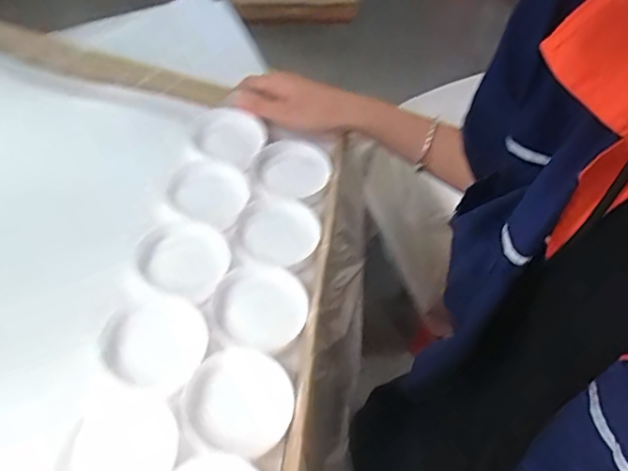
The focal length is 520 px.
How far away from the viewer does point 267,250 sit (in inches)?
19.27

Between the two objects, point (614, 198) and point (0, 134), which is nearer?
point (614, 198)

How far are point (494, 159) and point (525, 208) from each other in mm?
85

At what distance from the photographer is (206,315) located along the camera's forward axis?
432 mm

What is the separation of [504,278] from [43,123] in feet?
1.681

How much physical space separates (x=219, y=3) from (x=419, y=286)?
1.100m

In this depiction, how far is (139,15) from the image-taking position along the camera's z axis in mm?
1242

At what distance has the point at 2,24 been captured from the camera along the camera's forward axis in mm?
577

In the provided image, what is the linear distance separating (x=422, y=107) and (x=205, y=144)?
470 millimetres

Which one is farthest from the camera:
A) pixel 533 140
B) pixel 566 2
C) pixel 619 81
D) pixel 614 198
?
pixel 533 140

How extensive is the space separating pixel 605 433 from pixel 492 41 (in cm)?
253.2

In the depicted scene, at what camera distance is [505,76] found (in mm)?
357

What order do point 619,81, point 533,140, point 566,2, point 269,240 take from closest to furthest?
point 619,81 < point 566,2 < point 533,140 < point 269,240

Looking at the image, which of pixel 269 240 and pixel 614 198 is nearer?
pixel 614 198

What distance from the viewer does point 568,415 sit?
0.289 m

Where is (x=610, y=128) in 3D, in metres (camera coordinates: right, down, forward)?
(0.141, -0.051, 0.249)

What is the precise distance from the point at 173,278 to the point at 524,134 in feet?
1.005

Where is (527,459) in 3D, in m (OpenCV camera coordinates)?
(0.132, 0.139, 0.324)

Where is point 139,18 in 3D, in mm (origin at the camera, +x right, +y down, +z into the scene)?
(-407, -507, 1221)

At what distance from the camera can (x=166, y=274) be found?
0.456 m

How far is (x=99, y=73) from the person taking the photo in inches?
23.21

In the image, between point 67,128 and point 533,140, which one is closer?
point 533,140

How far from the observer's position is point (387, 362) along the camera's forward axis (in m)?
1.195
